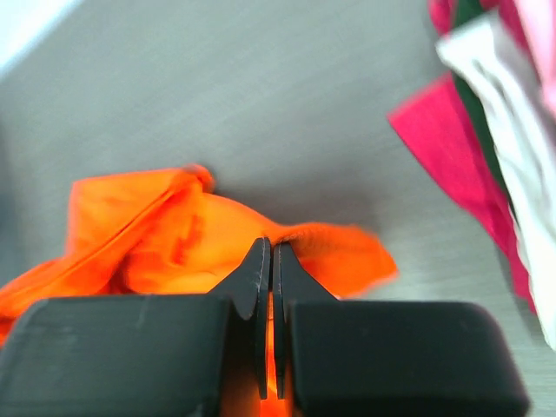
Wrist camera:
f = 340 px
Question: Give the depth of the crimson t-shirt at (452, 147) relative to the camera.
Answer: 21.0cm

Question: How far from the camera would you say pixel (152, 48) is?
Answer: 35.1cm

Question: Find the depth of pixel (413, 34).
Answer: 22.7cm

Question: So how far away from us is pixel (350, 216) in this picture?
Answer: 25.2cm

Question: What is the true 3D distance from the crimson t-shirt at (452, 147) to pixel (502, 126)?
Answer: 4.9cm

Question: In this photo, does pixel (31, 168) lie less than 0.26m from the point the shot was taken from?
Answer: No

